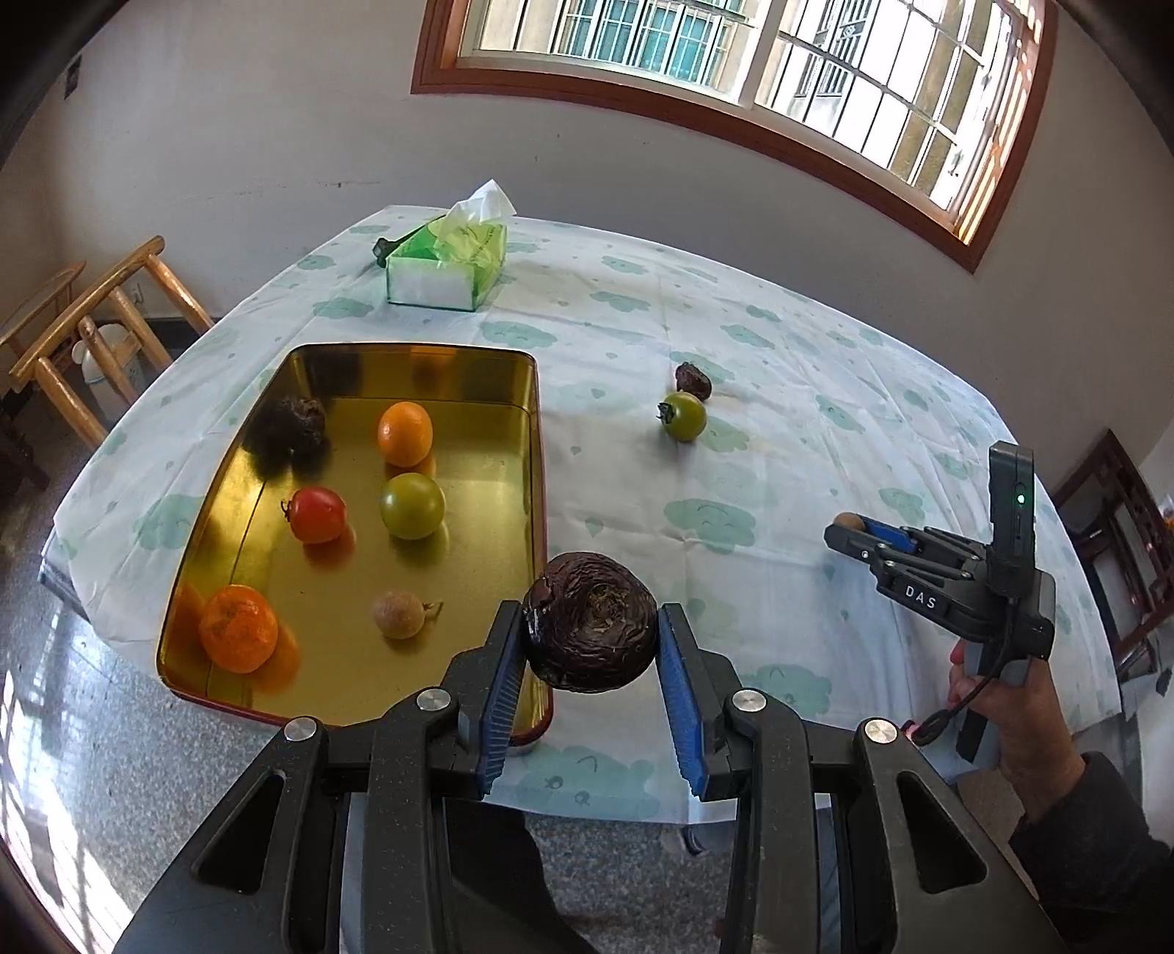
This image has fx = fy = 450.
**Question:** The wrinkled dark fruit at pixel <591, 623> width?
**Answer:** approx. 3.3 cm

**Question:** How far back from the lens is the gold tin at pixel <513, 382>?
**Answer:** approx. 30.2 cm

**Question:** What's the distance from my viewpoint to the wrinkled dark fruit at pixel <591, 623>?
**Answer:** approx. 10.6 cm

